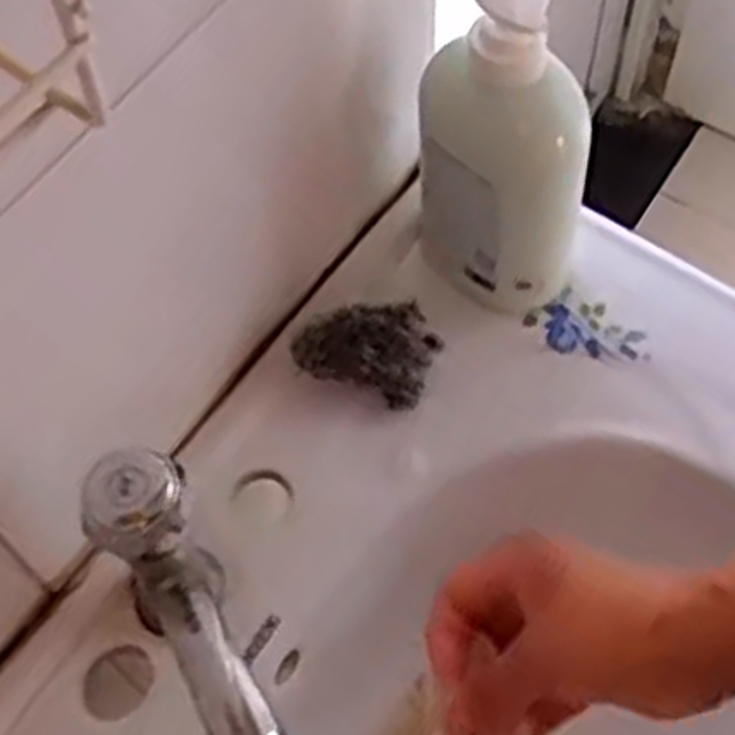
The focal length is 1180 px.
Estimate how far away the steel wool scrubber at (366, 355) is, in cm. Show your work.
Opposite edges: (289, 347), (443, 347)
True size ≈ 8.2 cm
Apparent size = 443 - 289 = 154 px
Distance from the camera = focal length × true size / apparent size = 1180 × 8.2 / 154 = 62.8 cm
